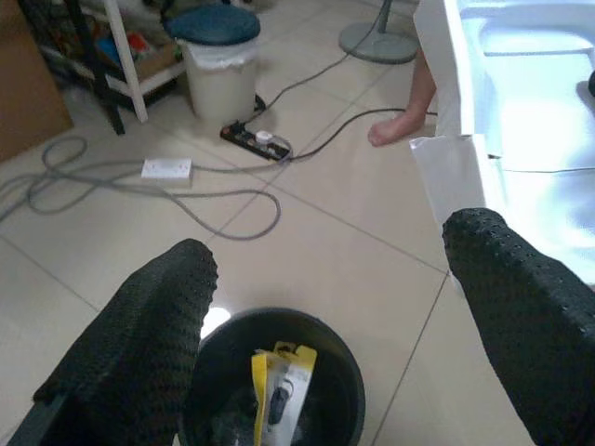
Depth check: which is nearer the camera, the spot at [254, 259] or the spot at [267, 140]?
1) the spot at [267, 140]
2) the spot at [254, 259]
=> 2)
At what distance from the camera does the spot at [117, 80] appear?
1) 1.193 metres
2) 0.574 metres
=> 1)
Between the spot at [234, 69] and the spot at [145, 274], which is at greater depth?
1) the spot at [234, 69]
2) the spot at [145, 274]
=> 1)
